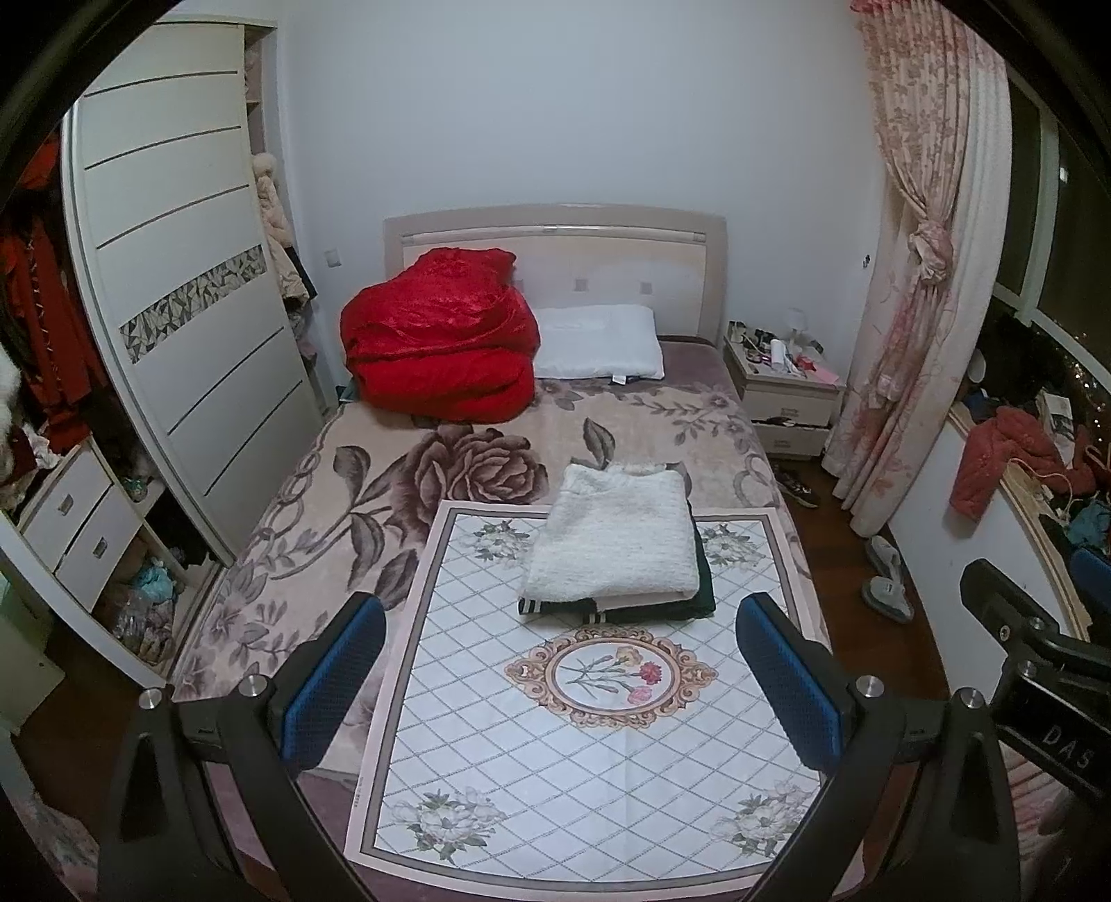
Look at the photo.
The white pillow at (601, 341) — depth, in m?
Close to 1.466 meters.
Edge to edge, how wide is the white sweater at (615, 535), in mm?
Somewhere near 269 millimeters.
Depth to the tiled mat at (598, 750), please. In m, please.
The tiled mat at (598, 750) sits about 0.570 meters away.
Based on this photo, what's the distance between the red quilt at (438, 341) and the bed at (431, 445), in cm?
Somewhere around 29.5 centimeters.
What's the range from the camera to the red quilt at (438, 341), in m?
Roughly 1.102 meters.
